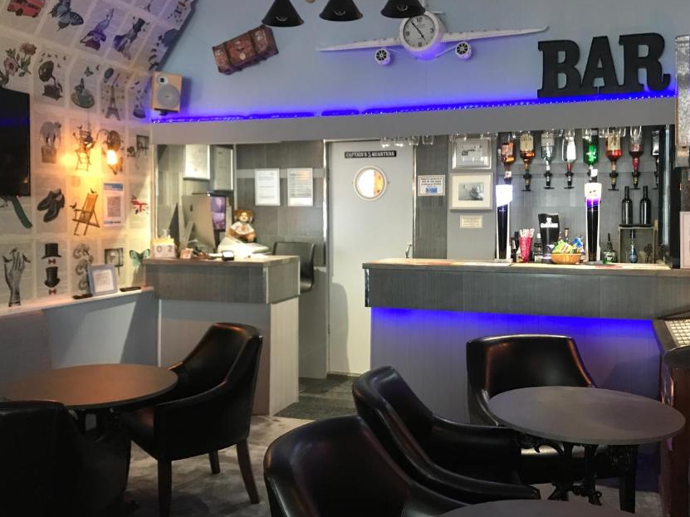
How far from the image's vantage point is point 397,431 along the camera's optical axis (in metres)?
2.56

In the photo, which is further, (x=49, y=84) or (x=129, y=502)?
(x=49, y=84)

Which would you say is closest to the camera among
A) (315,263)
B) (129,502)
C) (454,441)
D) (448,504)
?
(448,504)

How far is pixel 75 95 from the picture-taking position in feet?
17.0

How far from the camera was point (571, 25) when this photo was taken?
5.10 m

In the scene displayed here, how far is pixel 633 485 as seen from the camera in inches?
125

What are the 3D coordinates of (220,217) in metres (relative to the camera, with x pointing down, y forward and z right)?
(-0.40, 6.72, -1.21)

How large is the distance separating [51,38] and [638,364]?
4.54 meters

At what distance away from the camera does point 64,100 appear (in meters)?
5.08

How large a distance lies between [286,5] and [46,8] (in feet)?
5.69

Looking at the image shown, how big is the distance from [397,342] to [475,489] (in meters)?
2.61

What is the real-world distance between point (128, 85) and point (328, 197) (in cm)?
206

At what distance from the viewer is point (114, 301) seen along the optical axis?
542cm

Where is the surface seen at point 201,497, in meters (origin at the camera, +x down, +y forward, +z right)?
(1.38, 4.00, -0.83)

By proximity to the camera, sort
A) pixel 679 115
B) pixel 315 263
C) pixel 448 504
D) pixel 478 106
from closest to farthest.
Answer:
pixel 448 504 → pixel 679 115 → pixel 478 106 → pixel 315 263

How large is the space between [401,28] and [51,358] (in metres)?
3.59

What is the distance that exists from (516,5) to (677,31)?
1179 mm

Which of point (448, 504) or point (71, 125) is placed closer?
point (448, 504)

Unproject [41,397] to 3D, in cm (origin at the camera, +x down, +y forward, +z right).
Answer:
(65, 326, -142)

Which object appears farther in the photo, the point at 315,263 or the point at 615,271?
the point at 315,263

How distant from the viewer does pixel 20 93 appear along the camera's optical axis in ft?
15.1

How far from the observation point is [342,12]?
157 inches

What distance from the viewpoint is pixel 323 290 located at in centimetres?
668
